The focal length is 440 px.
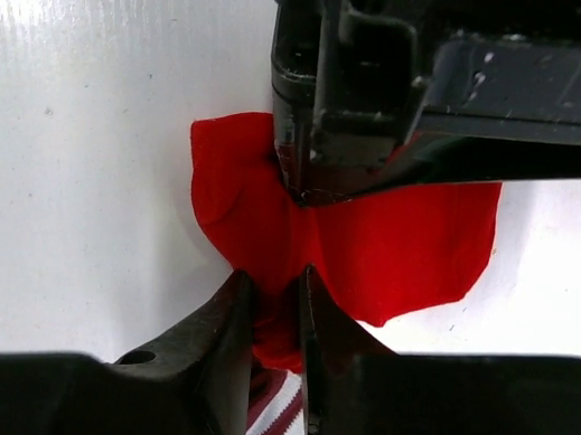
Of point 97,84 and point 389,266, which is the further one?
point 389,266

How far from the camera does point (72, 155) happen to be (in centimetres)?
13.4

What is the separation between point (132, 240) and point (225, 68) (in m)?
0.06

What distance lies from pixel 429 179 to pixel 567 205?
13.3 cm

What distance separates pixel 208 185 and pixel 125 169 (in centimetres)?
3.0

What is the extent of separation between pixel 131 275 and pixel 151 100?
59 mm

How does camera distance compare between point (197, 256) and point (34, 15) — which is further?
point (197, 256)

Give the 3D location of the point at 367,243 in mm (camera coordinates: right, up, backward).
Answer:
(28, -9, -162)

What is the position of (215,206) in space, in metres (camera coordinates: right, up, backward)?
(-0.022, 0.003, -0.130)

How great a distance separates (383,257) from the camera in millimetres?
166

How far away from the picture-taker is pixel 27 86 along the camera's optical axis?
0.13 meters

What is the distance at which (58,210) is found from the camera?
137mm

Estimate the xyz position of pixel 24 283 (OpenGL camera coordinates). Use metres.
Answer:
(-0.085, -0.021, -0.139)

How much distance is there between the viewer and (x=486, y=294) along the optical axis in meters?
0.20

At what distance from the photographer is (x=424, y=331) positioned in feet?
0.65

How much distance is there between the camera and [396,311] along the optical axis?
0.17 metres

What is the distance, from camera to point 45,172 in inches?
5.24

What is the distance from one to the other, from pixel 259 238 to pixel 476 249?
0.10m

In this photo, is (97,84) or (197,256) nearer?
(97,84)

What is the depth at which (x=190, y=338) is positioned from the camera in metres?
0.09

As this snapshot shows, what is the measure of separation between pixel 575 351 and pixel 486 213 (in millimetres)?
122

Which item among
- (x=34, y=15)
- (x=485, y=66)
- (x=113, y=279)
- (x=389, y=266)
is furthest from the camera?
(x=389, y=266)

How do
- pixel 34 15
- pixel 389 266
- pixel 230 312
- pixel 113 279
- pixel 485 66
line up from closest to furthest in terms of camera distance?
pixel 485 66 → pixel 230 312 → pixel 34 15 → pixel 113 279 → pixel 389 266
